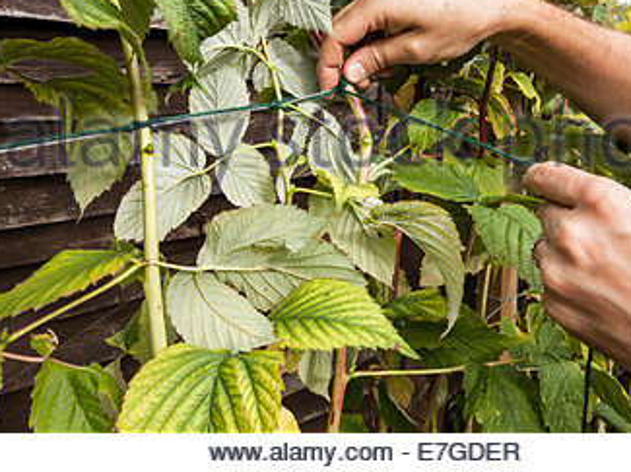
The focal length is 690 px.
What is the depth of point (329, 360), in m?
0.68
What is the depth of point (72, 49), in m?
0.52
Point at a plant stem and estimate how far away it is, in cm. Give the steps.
Location: (360, 181)
Endpoints: (332, 430), (360, 100)
Span in the image = sqrt((360 - 332)**2 + (430 - 100)**2) = 331 px
Actual span ~ 31.7 cm
Distance = focal length * actual span / span in the image = 690 * 31.7 / 331 = 66.1 cm
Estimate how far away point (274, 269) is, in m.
0.59
